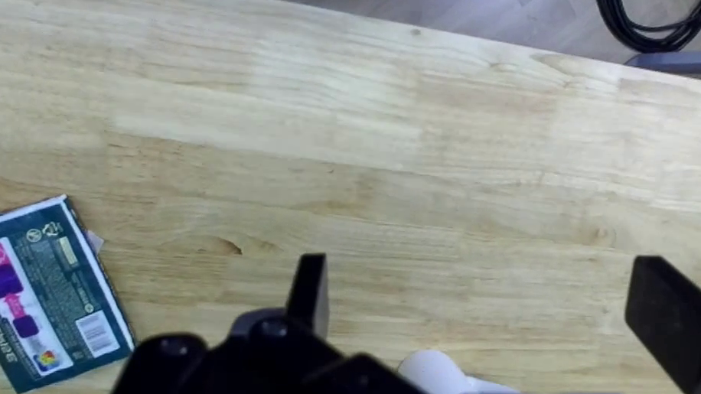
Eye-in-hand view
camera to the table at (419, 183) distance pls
Relative to the camera, the table at (419, 183) sits at a depth of 557 millimetres.
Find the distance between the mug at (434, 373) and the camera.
The range from the camera to the mug at (434, 373) is 540 millimetres.
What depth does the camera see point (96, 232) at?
The range from the camera to point (96, 232) is 528 millimetres.
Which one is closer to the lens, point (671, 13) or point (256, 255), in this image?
Between point (671, 13) and point (256, 255), the one that comes first in depth is point (256, 255).
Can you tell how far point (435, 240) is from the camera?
The estimated depth of point (435, 240) from the camera is 571 millimetres.
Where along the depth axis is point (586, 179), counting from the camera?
The depth of point (586, 179) is 579 millimetres.
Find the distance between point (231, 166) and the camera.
The camera is separated from point (231, 166) by 531 millimetres.
